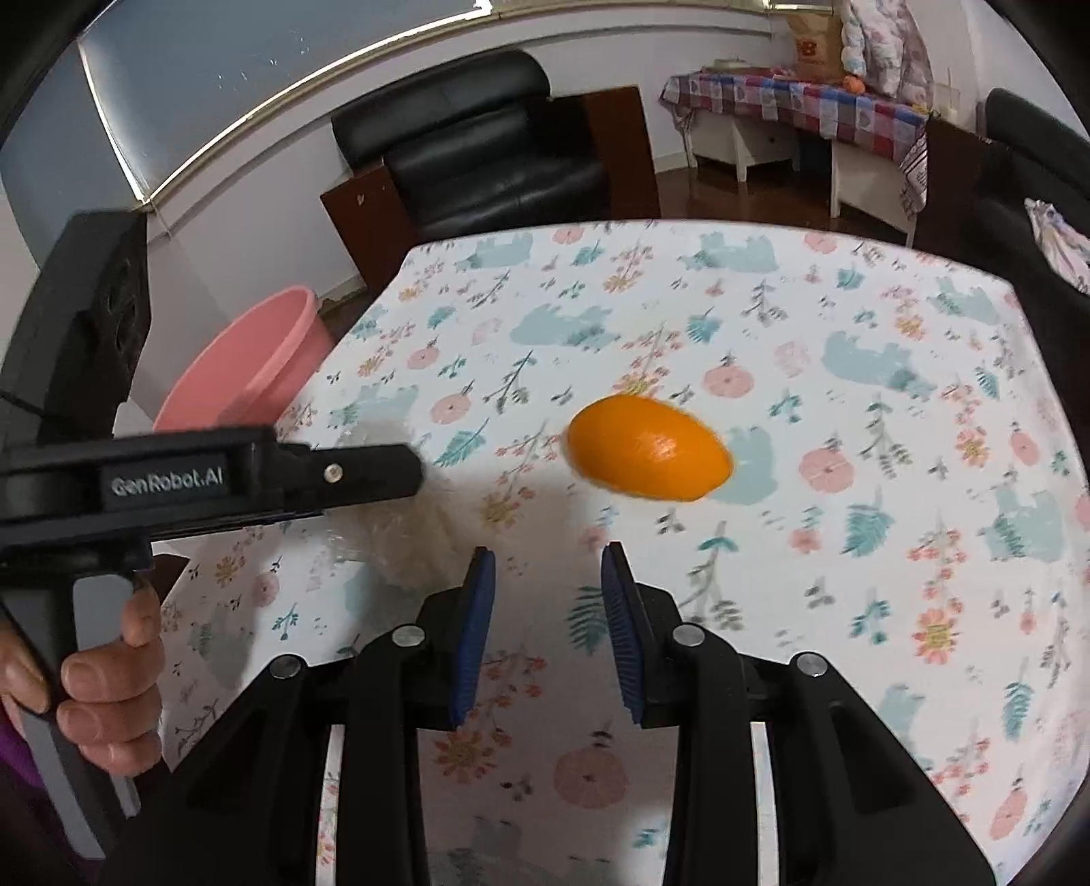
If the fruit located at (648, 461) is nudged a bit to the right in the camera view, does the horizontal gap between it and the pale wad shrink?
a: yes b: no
b: no
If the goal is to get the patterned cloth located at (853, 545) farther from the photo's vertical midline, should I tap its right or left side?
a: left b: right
a: left
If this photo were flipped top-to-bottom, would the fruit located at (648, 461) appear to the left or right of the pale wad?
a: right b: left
a: right
